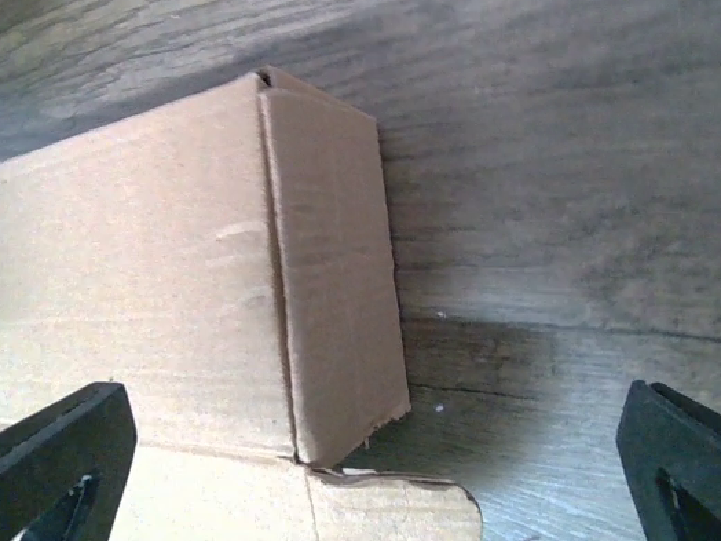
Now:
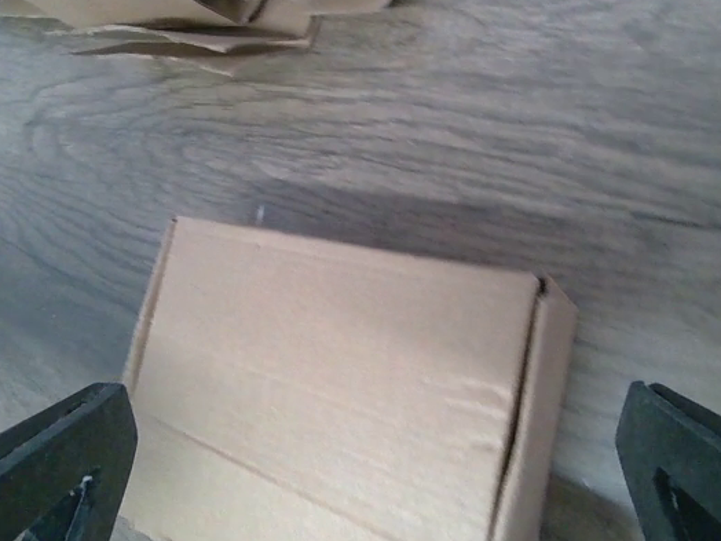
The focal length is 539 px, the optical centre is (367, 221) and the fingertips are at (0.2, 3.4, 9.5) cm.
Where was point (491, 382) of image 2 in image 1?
[243, 220]
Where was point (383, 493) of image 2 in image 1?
[179, 403]
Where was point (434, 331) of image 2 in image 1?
[175, 188]
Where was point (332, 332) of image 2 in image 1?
[90, 242]
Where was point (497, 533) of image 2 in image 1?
[295, 398]
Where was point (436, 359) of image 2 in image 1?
[187, 222]
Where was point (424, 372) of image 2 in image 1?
[180, 243]
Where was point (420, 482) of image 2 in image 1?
[209, 373]
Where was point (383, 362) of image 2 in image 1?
[142, 252]
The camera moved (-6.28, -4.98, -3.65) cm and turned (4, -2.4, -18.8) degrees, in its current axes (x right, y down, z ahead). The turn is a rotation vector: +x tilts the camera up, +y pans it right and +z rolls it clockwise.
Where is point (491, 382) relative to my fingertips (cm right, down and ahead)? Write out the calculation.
Match in image 1: (243, 220)
Lens distortion: small
Without the rotation = (243, 220) rotated by (-4, 2.4, 18.8) degrees = (267, 221)
Shift in x = 267 - 491 = -224 px
Pixels from centre = 267 - 367 = -100 px
Depth = (focal length * move right - pixels from centre * move ahead) / shift = (539 * (-6.28) - (-100) * (-3.65)) / (-224) = (-3384.92 - 365) / (-224) = -3749.92 / (-224) = 16.7 cm
Right of the camera = (x - centre x) * depth / focal length = (491 - 367) * 16.7 / 539 = 3.8 cm
Down from the camera = (y - centre y) * depth / focal length = (382 - 221) * 16.7 / 539 = 5.0 cm
Offset = (right, down, depth) - fingertips = (3.8, 5.0, 16.7) - (0.2, 3.4, 9.5) = (3.6, 1.6, 7.2) cm
Is that point where the fingertips would close? no
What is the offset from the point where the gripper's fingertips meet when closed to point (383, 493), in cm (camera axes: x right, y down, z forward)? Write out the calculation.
Match in image 1: (179, 403)
Lens distortion: small
Without the rotation = (179, 403) rotated by (-4, 2.4, 18.8) degrees = (145, 374)
Shift in x = 145 - 383 = -238 px
Pixels from centre = 145 - 367 = -222 px
Depth = (focal length * move right - pixels from centre * move ahead) / shift = (539 * (-6.28) - (-222) * (-3.65)) / (-238) = (-3384.92 - 810.3) / (-238) = -4195.22 / (-238) = 17.6 cm
Right of the camera = (x - centre x) * depth / focal length = (383 - 367) * 17.6 / 539 = 0.5 cm
Down from the camera = (y - centre y) * depth / focal length = (493 - 221) * 17.6 / 539 = 8.9 cm
Offset = (right, down, depth) - fingertips = (0.5, 8.9, 17.6) - (0.2, 3.4, 9.5) = (0.3, 5.5, 8.1) cm
Is that point where the fingertips would close? no
